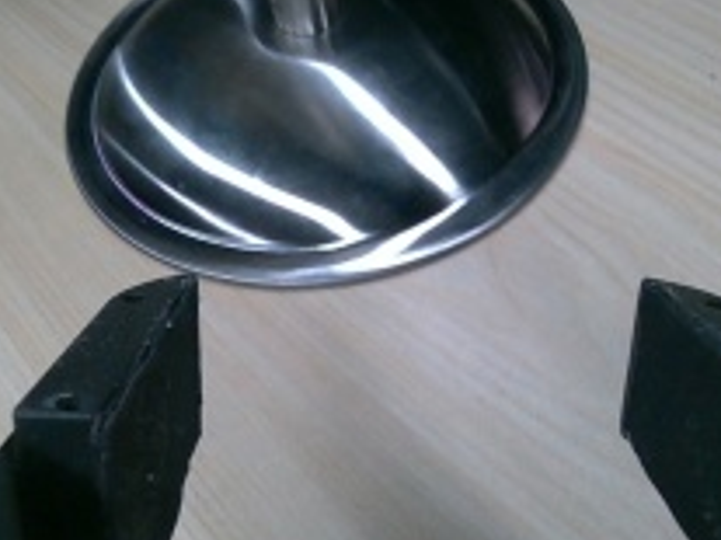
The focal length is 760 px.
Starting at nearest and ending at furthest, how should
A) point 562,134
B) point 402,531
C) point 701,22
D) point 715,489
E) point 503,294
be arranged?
point 715,489 < point 402,531 < point 503,294 < point 562,134 < point 701,22

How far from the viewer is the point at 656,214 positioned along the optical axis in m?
0.18

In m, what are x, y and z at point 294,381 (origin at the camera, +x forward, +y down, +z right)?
(0.166, 0.024, -0.015)

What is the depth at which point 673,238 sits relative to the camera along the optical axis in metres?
0.18

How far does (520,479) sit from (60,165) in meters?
0.15

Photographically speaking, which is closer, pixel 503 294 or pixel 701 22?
pixel 503 294

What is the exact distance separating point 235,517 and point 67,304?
70 millimetres

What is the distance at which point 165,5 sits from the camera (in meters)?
0.24

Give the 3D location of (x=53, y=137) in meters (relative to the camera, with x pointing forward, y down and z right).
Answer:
(0.217, -0.038, -0.089)

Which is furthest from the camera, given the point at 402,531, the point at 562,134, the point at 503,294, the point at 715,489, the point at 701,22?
the point at 701,22

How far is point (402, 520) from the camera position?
14.7 centimetres

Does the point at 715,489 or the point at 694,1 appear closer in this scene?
the point at 715,489

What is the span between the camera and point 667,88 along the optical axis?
203 millimetres

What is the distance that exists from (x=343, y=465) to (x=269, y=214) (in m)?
0.07

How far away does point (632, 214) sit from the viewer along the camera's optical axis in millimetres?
182

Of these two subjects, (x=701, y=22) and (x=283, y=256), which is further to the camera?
(x=701, y=22)

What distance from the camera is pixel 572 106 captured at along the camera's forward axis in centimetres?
20.0

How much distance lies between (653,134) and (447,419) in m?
0.09

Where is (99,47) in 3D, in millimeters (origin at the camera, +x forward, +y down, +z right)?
(234, -70, -82)

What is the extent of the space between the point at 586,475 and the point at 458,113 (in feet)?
0.32

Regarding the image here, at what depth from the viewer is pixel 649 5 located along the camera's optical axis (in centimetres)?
22.1

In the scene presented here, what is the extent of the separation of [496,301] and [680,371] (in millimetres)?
85

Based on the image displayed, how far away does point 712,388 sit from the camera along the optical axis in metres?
0.08
